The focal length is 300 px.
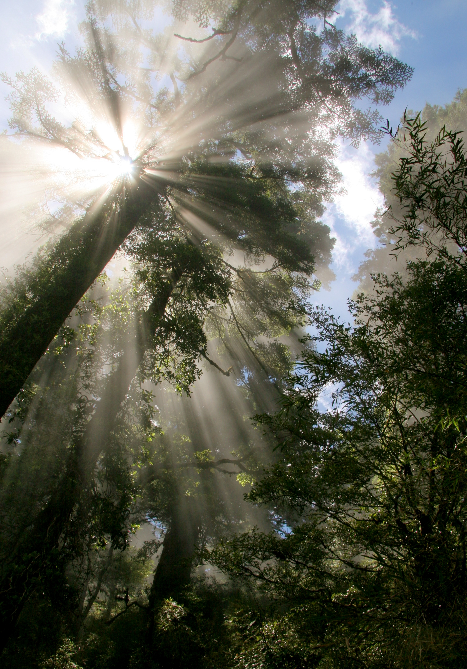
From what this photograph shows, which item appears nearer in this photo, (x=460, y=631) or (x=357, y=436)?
(x=460, y=631)

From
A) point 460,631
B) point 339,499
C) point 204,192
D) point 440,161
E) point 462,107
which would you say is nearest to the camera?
point 460,631

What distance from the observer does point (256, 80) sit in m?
9.67

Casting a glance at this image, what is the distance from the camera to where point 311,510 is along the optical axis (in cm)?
543

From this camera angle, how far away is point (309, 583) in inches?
170

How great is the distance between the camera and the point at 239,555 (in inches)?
189

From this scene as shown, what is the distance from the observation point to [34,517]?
16.7 ft

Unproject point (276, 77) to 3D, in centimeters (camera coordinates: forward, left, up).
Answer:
(965, -139, 839)

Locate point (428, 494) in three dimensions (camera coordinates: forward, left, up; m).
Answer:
(3.10, -2.05, -1.68)

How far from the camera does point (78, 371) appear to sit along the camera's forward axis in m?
6.80

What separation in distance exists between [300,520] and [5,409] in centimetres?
1670

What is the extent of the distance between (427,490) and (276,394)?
7.85 meters

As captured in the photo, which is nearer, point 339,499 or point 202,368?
point 339,499

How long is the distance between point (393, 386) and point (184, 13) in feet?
38.9

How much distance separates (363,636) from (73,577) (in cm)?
483

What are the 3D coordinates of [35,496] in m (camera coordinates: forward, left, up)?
(5.40, 3.61, -2.96)

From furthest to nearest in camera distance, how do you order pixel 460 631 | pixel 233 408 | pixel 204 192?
pixel 233 408
pixel 204 192
pixel 460 631

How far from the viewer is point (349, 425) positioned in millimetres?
4293

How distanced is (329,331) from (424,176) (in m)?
2.05

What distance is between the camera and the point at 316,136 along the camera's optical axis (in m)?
10.7

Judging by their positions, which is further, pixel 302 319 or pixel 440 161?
pixel 302 319

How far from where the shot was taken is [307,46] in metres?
9.46

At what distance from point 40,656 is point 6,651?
0.69 meters
